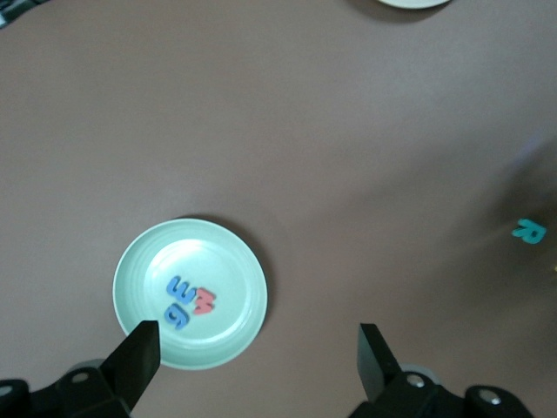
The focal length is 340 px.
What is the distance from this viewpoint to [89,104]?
436 mm

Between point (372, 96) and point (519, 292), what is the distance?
0.333 meters

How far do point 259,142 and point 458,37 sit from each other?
0.288 meters

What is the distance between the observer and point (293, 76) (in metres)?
0.433

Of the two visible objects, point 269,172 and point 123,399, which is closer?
point 123,399

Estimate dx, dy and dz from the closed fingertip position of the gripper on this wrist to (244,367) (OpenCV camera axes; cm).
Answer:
(-4.1, 15.3, 30.4)

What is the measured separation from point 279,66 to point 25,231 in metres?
0.405

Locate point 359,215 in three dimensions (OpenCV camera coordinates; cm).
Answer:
(10.3, 0.4, 44.8)

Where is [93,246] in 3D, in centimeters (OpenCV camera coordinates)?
(-25.4, 4.5, 45.3)

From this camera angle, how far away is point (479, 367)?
1.534 ft

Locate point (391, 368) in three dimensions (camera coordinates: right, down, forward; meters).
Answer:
(0.038, 0.054, 0.115)

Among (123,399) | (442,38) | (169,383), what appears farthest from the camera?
(169,383)

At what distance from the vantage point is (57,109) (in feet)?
1.434

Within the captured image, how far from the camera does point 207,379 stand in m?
0.470

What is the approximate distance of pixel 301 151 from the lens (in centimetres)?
44.1

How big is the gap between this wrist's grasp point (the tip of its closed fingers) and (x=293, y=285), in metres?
0.296

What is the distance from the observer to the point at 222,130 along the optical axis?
0.439 meters

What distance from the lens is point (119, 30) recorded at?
42.8 cm

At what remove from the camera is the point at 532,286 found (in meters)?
0.457

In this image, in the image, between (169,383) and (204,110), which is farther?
(169,383)

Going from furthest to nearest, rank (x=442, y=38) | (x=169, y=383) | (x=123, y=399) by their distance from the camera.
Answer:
(x=169, y=383), (x=442, y=38), (x=123, y=399)

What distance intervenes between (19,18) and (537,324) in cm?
79.6

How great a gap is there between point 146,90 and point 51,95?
0.409 ft

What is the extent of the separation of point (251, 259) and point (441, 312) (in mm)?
271

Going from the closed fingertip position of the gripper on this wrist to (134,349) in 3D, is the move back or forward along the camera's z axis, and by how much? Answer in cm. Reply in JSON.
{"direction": "back", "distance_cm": 3.7}

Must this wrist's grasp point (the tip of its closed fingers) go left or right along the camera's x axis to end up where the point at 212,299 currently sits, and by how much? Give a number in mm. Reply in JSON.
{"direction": "left", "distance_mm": 81}
